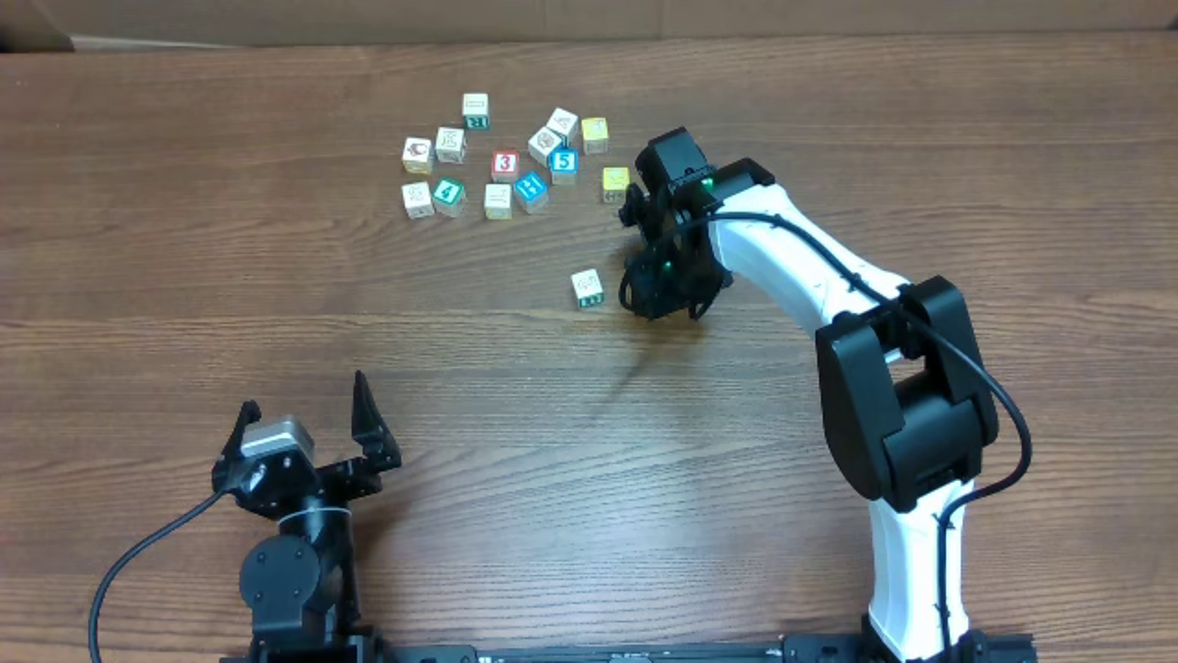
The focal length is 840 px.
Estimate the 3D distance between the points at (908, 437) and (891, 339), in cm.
6.6
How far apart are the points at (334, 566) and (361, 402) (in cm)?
14.8
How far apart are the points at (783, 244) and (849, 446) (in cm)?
15.2
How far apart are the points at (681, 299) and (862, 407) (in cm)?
35.2
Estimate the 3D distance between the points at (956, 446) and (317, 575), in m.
0.44
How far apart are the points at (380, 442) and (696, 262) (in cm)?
32.4
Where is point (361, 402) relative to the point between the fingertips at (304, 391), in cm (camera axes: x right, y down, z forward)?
6.1, 0.7, -3.4
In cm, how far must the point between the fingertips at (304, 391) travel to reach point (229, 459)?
8.7
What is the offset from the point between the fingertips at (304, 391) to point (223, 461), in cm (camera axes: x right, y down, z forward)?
-5.0, 5.5, -5.2
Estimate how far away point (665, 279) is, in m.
0.83
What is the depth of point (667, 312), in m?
0.85
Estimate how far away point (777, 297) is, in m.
0.62
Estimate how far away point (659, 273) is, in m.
0.84
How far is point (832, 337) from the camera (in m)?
0.51
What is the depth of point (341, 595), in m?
0.66
